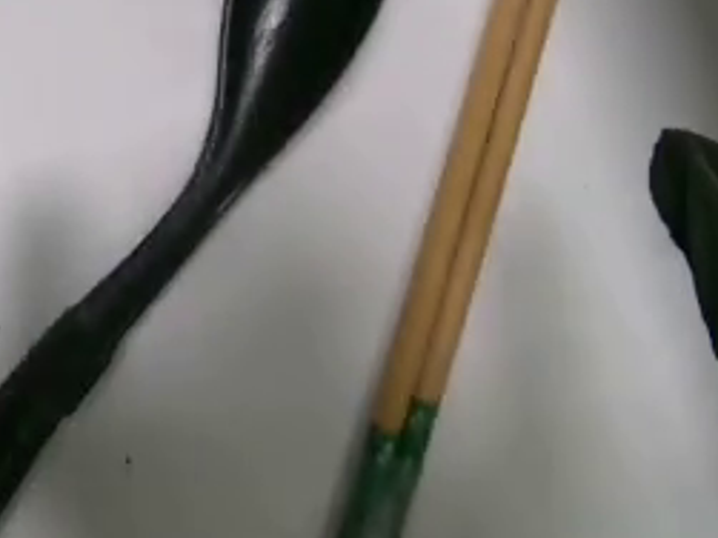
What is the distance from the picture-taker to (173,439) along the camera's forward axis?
0.657ft

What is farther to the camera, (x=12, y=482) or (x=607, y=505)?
(x=607, y=505)

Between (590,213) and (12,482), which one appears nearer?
(12,482)

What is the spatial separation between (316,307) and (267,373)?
1.8 centimetres

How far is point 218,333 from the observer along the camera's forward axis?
20.2 cm

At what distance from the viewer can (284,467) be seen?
206 millimetres

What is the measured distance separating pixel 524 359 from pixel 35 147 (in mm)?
116

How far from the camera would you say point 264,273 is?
20.4 centimetres

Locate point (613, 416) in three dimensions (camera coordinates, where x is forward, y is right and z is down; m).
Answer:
(0.222, 0.055, 0.032)

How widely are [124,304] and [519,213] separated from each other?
9.0cm

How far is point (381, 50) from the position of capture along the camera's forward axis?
0.209 m

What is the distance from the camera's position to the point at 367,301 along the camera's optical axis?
210 mm

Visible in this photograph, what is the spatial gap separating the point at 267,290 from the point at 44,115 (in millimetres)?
60

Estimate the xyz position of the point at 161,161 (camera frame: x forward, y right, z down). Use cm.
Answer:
(19.6, -4.2, -2.3)

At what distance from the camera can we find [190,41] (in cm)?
19.7

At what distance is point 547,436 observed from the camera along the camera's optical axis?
0.220 m

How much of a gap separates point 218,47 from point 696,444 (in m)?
0.138

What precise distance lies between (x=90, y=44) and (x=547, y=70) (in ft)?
0.337

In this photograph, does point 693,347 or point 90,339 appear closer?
point 90,339

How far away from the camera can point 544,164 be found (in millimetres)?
219

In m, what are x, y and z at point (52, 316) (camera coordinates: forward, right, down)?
(0.192, -0.064, 0.010)
